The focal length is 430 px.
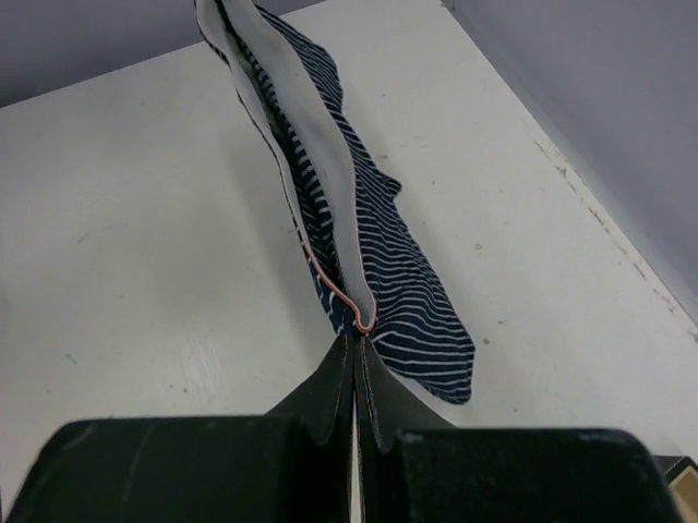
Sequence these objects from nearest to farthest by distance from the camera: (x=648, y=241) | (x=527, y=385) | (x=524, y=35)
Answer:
(x=527, y=385) → (x=648, y=241) → (x=524, y=35)

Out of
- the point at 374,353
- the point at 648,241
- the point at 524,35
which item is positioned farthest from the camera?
the point at 524,35

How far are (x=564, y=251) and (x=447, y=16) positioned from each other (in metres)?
0.403

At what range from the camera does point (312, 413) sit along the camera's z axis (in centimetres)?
8.4

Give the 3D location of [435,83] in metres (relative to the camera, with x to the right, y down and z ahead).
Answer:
(0.107, -0.255, 0.587)

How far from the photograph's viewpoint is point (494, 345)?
0.443 metres

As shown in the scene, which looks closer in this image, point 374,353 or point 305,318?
point 374,353

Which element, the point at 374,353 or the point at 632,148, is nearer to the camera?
the point at 374,353

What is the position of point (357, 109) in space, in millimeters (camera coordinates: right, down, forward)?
(-1, -213, 573)

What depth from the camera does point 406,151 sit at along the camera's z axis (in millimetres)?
543

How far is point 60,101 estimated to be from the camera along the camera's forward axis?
23.64 inches

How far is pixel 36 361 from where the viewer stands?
452 mm

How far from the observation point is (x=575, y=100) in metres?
0.500

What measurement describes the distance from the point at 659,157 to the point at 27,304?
695 millimetres

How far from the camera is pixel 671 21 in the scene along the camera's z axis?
1.194ft

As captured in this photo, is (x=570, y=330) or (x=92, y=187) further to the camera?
(x=92, y=187)

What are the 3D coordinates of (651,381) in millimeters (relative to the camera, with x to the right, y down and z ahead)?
(293, 113, 423)

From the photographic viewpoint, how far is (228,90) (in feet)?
1.954

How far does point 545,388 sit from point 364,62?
48.5cm

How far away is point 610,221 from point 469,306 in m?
0.202

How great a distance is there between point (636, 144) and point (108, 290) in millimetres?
596

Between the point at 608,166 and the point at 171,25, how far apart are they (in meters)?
0.618

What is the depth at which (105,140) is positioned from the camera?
569mm
